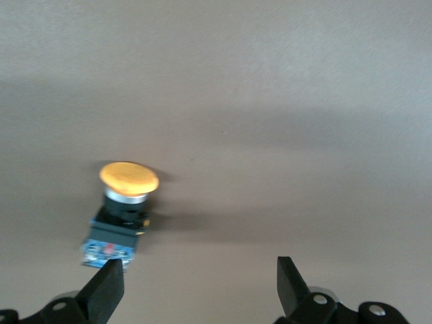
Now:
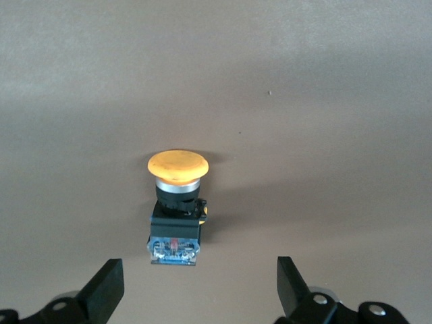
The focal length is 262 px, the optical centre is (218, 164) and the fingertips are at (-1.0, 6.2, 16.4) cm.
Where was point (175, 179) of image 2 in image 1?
[124, 190]
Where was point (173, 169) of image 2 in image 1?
[124, 180]
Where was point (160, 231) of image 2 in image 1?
[99, 235]
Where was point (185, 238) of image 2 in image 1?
[121, 245]
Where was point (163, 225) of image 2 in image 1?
[102, 230]
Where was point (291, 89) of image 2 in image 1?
[243, 132]
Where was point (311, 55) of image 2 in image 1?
[264, 109]
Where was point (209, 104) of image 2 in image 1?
[169, 129]
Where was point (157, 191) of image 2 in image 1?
[104, 198]
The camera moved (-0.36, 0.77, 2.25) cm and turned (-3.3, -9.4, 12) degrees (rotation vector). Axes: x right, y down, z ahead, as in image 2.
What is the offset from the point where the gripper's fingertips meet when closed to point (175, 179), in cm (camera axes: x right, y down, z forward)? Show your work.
Match in image 1: (124, 190)
Lens distortion: small
With the camera's turn undone = (124, 190) rotated by (3.3, 9.4, -12) degrees = (176, 188)
Disparity in y = 188 - 179 = 9 px, too small to triangulate
Estimated depth: about 16.2 cm
Right of the camera = (x - centre x) * depth / focal length = (175 - 218) * 16.2 / 262 = -2.7 cm
Down from the camera = (y - centre y) * depth / focal length = (179 - 164) * 16.2 / 262 = 0.9 cm
From the fingertips = (right, down, depth) - fingertips = (-2.7, 0.9, 16.2) - (-1.0, 6.2, 16.4) = (-1.7, -5.3, -0.2) cm
Between the fingers? no
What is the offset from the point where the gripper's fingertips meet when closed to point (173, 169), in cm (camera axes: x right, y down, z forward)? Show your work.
Match in image 1: (124, 180)
Lens distortion: small
With the camera's turn undone = (124, 180) rotated by (3.3, 9.4, -12) degrees = (174, 179)
Disparity in y = 179 - 169 = 10 px
Pixels from centre = 179 - 164 = 15 px
Depth = (focal length * move down - pixels from centre * move ahead) / disparity = (262 * 0.77 - 15 * 2.25) / 10 = (201.74 - 33.75) / 10 = 167.99 / 10 = 16.8 cm
Right of the camera = (x - centre x) * depth / focal length = (173 - 218) * 16.8 / 262 = -2.9 cm
Down from the camera = (y - centre y) * depth / focal length = (169 - 164) * 16.8 / 262 = 0.3 cm
From the fingertips = (right, down, depth) - fingertips = (-2.9, 0.3, 16.8) - (-1.0, 6.2, 16.4) = (-1.9, -5.9, 0.4) cm
Between the fingers? no
